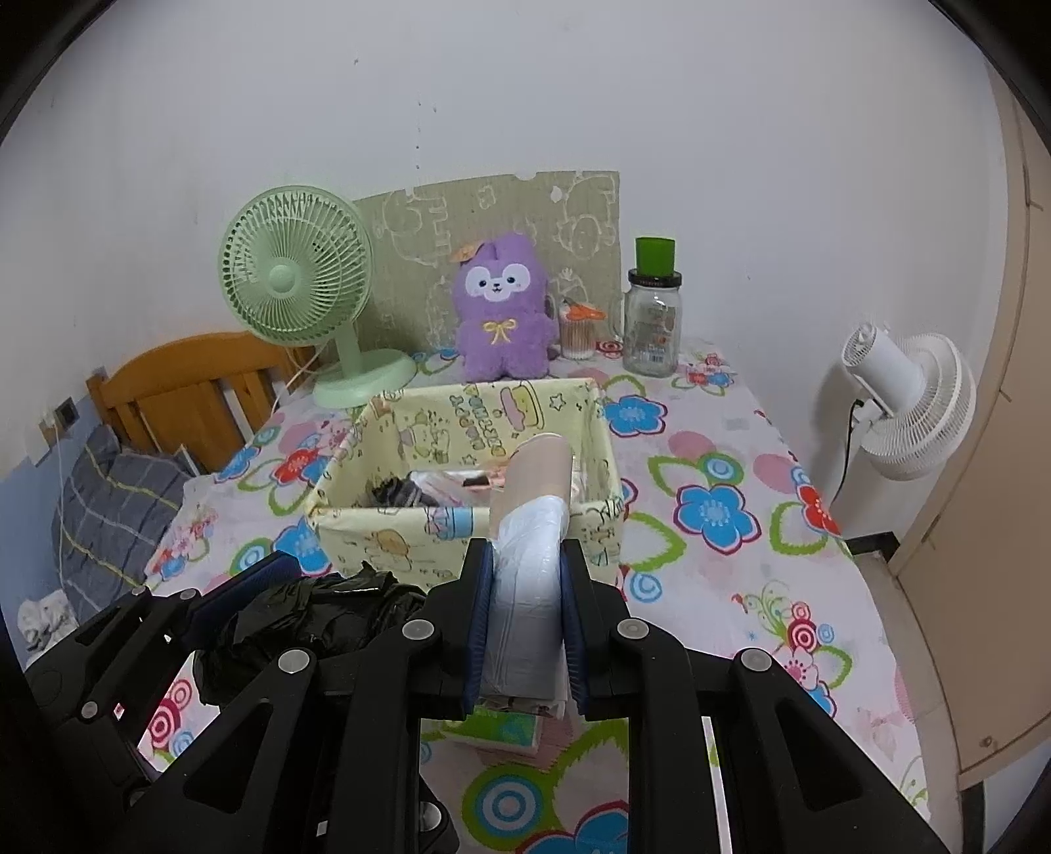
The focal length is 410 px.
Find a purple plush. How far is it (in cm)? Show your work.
Location: (505, 333)
Opposite edges: (457, 310), (544, 303)
Size in pixels = √((544 - 457)² + (310 - 303)²) = 87 px
Physical size ≈ 12.2 cm
Depth = focal length · physical size / size in pixels = 410 · 12.2 / 87 = 57.5 cm
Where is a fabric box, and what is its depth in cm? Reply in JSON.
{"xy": [472, 425], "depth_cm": 35.6}
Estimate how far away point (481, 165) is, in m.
0.501
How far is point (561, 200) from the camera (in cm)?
53.0
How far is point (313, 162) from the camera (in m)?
0.480
